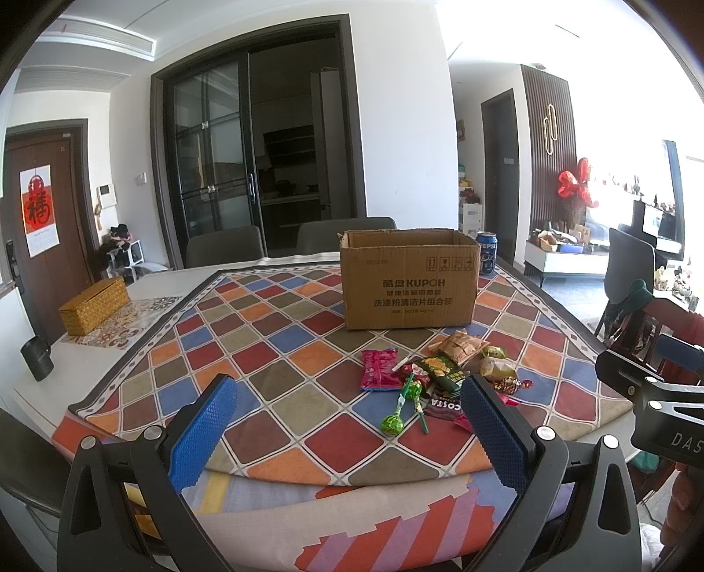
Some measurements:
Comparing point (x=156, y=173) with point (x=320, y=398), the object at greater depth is point (x=156, y=173).
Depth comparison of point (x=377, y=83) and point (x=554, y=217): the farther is point (x=554, y=217).
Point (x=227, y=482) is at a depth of 0.21 m.
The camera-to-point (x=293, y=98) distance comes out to 2.88 m.
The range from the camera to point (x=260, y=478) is 0.22 m.
